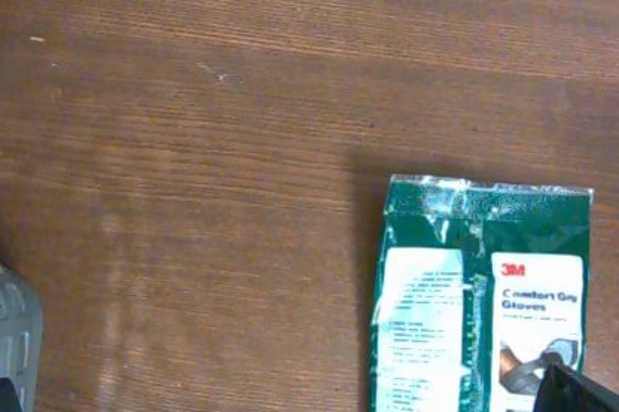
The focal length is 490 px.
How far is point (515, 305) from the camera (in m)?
0.297
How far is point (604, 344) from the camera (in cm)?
30.8
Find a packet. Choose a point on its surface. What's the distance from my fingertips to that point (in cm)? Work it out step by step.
Where the fingertips would meet: pixel (262, 403), depth ≈ 9.5 cm
Packet: pixel (485, 244), depth ≈ 30.1 cm
Ahead = object depth - fingertip depth = 30.1 - 9.5 = 20.6 cm
Right of the fingertips ≈ 13.8 cm
Down from the fingertips ≈ -2.6 cm
Straight-line distance = √(ahead² + right² + down²) = √(20.6² + 13.8² + (-2.6)²) = 24.9 cm
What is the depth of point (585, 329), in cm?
30.8
